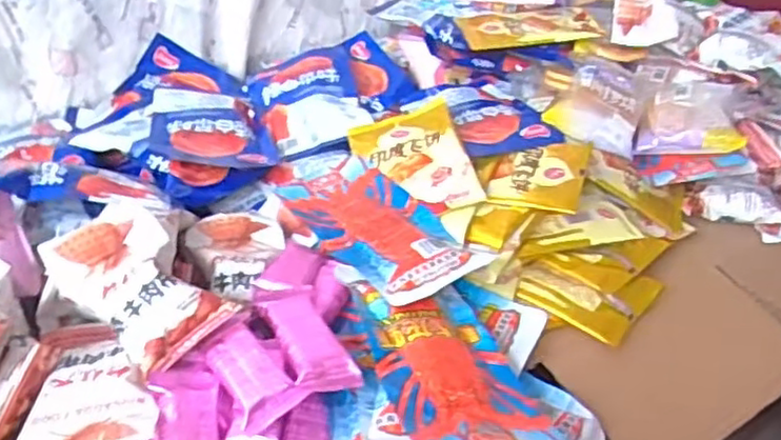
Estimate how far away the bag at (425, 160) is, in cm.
66.6
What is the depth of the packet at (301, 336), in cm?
48.3
